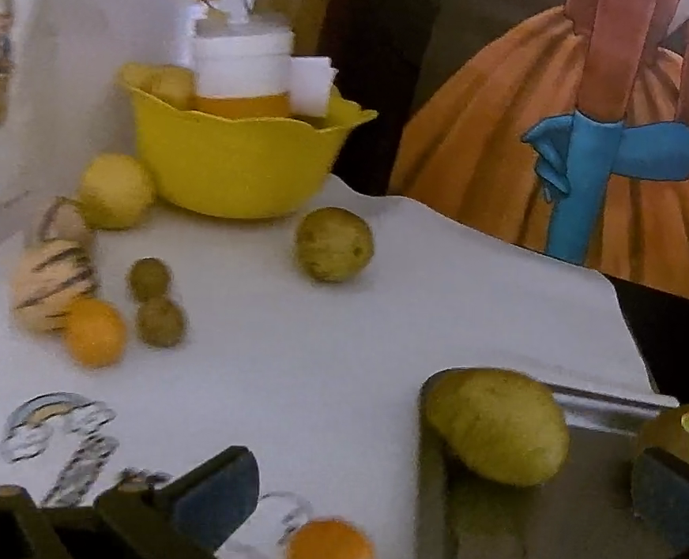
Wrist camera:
> I need to know which of the spot at pixel column 615, row 444 and the spot at pixel column 280, row 55 is farther from the camera.
1) the spot at pixel column 615, row 444
2) the spot at pixel column 280, row 55
2)
> Give me the range from the camera to the spot at pixel column 293, row 180.
1) 452 mm
2) 942 mm
1)
> In this picture, how far from the camera is the spot at pixel column 568, row 410?
1) 498 mm
2) 758 mm
3) 327 mm
3)
> Guess how far the spot at pixel column 517, row 433 is from the lens.
1) 119 mm
2) 249 mm
3) 1092 mm
4) 521 mm
2)
